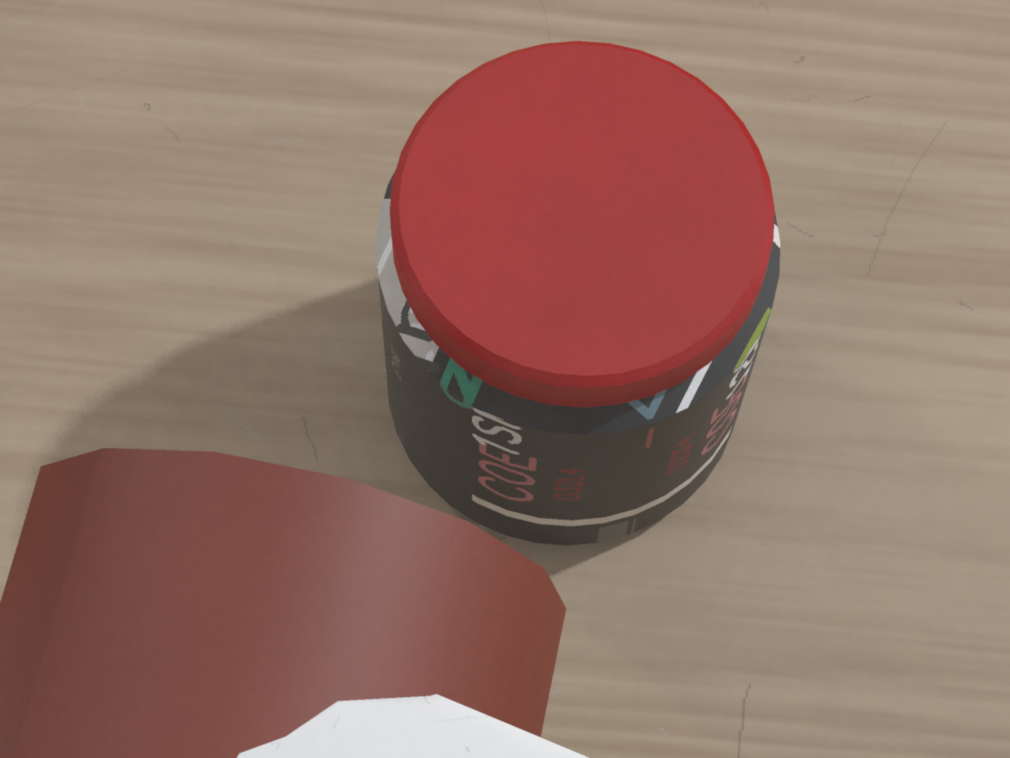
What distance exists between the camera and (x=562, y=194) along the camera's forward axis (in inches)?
18.96

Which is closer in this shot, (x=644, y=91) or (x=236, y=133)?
(x=644, y=91)

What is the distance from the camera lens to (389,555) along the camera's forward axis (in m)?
0.247

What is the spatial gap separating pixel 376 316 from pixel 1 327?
9.7 centimetres

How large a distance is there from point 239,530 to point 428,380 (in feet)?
0.816

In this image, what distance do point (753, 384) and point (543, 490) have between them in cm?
8.5

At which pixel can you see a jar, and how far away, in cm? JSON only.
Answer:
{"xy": [573, 289], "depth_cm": 47.3}

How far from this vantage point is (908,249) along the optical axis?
59.3 cm

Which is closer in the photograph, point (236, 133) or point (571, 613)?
point (571, 613)

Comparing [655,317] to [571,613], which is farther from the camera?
[571,613]

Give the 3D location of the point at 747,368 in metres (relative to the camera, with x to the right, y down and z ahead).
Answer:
(0.055, -0.002, 0.506)

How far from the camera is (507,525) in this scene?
1.797ft

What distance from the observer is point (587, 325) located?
1.543 feet

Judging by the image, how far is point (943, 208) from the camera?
0.598 m

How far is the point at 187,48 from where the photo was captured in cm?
61.2

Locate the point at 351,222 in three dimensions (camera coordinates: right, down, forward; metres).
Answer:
(-0.041, -0.041, 0.593)

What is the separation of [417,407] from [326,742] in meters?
0.286

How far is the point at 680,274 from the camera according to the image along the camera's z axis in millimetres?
475
